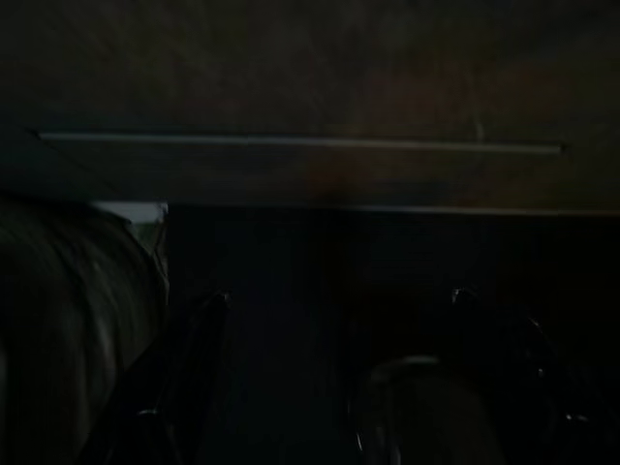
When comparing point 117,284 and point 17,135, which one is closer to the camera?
point 17,135

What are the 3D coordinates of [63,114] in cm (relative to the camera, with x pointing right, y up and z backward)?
(-19.4, 8.7, -30.6)

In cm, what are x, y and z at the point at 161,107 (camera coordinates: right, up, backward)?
(-11.3, 8.9, -29.3)

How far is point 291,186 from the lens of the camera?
0.521 meters

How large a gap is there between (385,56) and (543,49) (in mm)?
90

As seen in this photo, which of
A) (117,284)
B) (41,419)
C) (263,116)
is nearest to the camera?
(263,116)

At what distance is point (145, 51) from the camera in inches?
9.00

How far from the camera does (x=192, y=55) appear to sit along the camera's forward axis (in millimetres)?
231

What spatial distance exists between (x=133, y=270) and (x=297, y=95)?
0.430m

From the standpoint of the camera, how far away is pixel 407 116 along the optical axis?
310mm

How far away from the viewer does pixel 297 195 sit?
1.852 ft

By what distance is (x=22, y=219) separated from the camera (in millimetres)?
466

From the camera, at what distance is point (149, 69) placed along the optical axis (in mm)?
245

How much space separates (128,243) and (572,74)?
0.597m

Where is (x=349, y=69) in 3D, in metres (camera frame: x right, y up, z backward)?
(0.022, 0.098, -0.245)

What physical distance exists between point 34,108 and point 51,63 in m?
0.076

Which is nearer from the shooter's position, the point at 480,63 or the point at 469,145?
the point at 480,63

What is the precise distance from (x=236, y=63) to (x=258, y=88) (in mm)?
31

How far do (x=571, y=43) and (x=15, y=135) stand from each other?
422 millimetres

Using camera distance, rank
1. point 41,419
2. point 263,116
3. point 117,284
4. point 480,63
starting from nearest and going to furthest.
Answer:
point 480,63 < point 263,116 < point 41,419 < point 117,284

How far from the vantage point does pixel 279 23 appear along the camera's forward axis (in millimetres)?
204

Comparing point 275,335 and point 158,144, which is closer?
point 158,144

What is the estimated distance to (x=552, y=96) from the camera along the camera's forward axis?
0.917 feet
